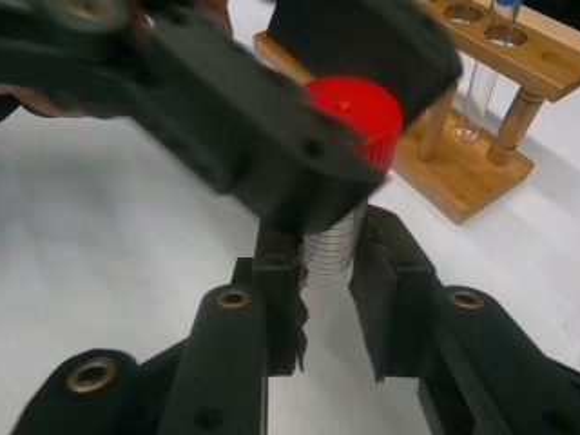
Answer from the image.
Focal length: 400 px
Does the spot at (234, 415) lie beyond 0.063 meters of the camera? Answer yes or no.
No.
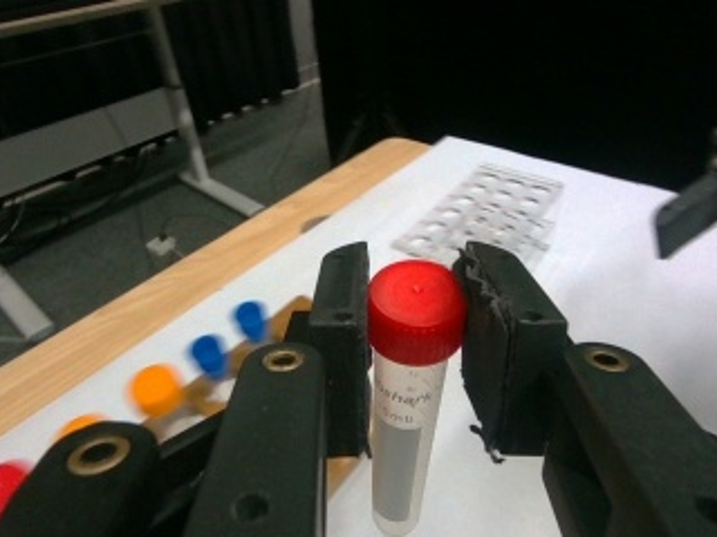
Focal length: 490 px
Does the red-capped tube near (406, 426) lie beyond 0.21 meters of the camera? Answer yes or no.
No.
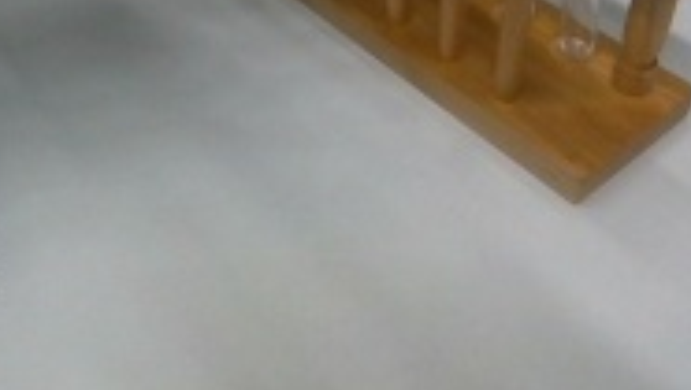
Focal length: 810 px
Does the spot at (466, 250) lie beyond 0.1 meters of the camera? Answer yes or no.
Yes.
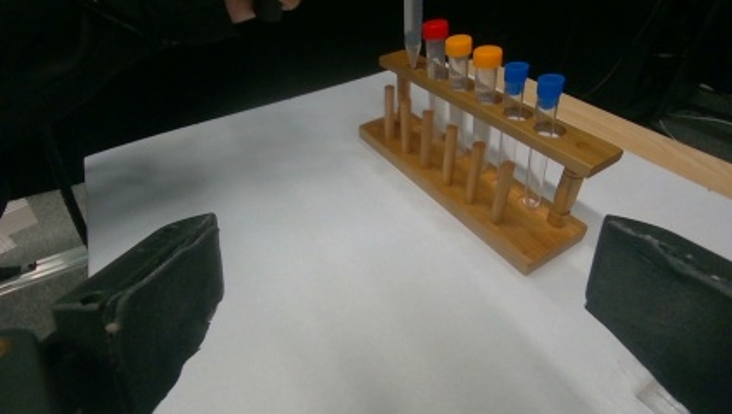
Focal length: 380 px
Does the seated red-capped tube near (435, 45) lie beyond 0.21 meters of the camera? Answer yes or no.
Yes.
